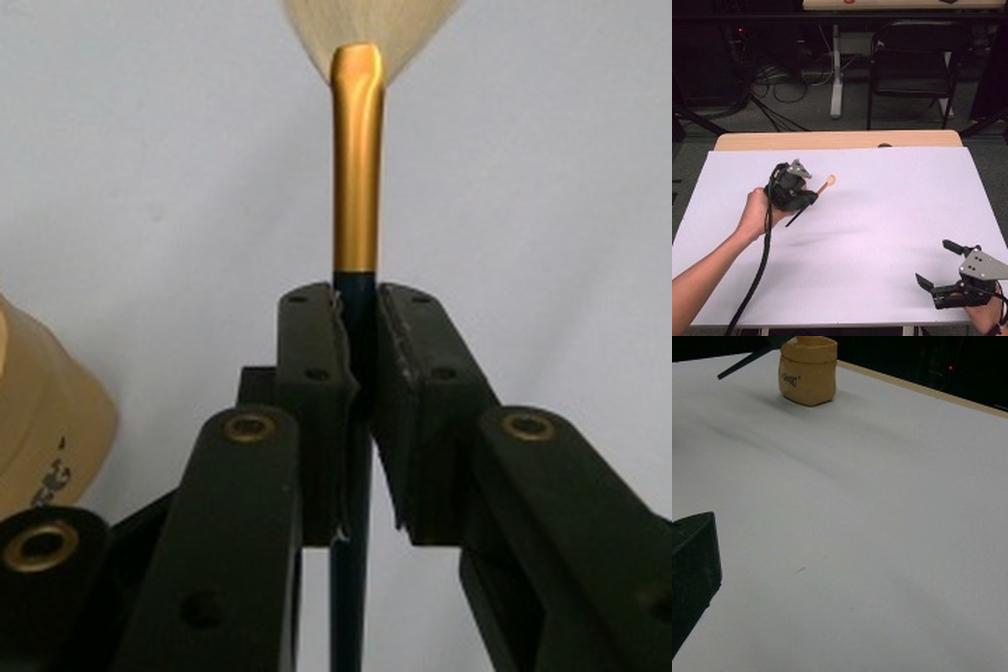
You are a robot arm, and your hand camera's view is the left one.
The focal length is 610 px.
Query: How far off is the gold ferrule seen at (357,168) from whoever took this picture?
Result: 9.6cm
Query: how far is the gold ferrule seen at (357,168) from pixel (10,503) in real life
Result: 12.0cm
Query: Say whether pixel (93,404) is located less than 28cm from the camera that shot this.
Result: yes
Query: is pixel (18,328) behind pixel (337,448) depth-wise
Result: yes
